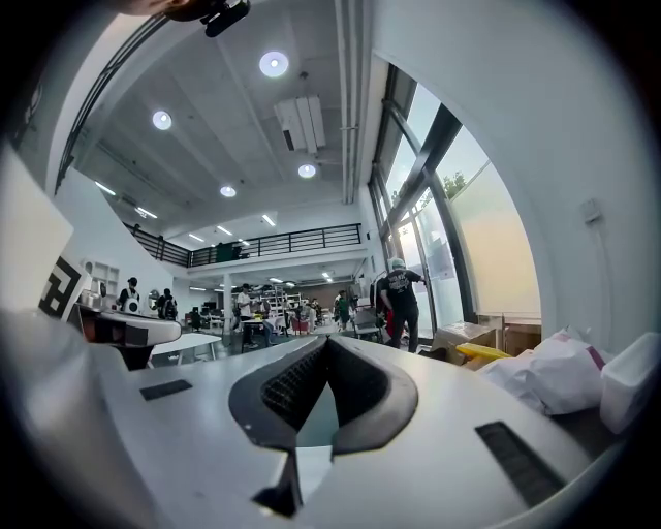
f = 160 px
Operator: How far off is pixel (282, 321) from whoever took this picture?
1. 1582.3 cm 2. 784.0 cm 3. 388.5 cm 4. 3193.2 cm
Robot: 3
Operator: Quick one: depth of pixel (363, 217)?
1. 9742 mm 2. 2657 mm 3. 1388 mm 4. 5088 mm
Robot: 4
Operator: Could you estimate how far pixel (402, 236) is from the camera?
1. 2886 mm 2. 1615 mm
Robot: 1
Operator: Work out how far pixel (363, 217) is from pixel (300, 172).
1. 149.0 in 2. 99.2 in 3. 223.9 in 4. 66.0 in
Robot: 2
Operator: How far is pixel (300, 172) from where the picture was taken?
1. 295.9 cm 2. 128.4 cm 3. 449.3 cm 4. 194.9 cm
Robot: 3
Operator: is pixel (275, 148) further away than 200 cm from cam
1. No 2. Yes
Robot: 2
